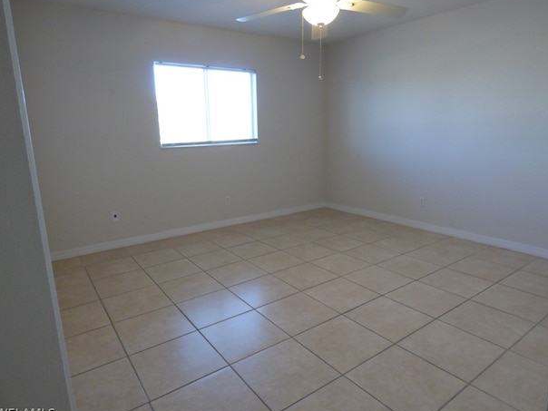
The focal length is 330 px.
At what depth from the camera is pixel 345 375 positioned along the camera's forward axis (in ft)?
5.90

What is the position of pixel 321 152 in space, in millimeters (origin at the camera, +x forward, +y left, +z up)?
(5434, -776, 857)

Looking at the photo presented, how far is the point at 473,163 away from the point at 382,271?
1.74 m

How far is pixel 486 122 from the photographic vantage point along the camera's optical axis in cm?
354

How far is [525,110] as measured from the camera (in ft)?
10.7

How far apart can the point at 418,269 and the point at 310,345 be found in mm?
1582

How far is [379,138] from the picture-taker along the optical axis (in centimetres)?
462

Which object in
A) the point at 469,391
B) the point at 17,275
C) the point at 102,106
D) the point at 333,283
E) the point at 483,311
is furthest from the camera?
the point at 102,106

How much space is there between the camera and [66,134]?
3415mm

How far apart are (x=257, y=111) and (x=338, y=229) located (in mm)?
1966

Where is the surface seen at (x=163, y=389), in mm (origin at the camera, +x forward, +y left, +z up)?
(1730, 570, -952)

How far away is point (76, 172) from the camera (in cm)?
352

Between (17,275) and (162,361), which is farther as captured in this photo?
(162,361)

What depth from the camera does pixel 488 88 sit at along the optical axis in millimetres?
3476

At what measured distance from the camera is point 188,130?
4.15 m

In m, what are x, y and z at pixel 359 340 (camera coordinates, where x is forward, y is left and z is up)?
(2.09, -0.54, -0.84)

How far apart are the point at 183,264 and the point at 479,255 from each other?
3.01m

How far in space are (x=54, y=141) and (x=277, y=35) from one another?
3.00m

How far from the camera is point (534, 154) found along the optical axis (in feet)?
10.7

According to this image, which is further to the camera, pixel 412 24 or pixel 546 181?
pixel 412 24

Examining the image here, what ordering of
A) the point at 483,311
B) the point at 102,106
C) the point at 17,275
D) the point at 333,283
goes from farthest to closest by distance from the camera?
the point at 102,106 → the point at 333,283 → the point at 483,311 → the point at 17,275

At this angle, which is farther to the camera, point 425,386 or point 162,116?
point 162,116

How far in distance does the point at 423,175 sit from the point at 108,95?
3.79 metres
